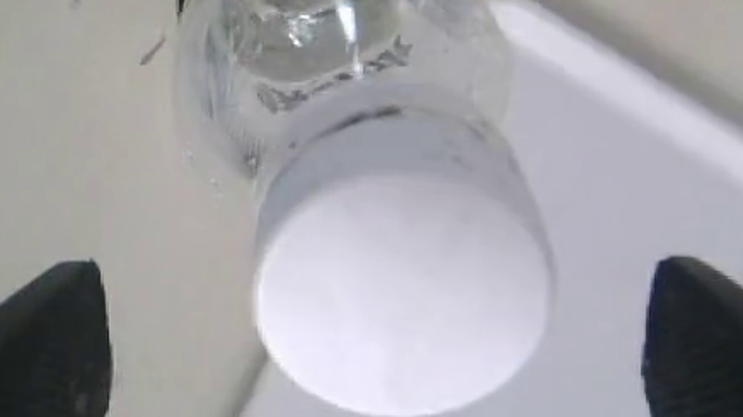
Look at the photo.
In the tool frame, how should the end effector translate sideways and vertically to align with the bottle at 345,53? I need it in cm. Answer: The in-plane displacement from the gripper axis to the bottle at 345,53 amounts to 0.6 cm to the left and 2.7 cm up.
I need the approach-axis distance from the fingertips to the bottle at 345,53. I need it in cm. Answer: Measured along the approach axis, the fingertips are short of the bottle at 345,53 by 4.4 cm.
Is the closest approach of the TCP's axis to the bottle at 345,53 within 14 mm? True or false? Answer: false
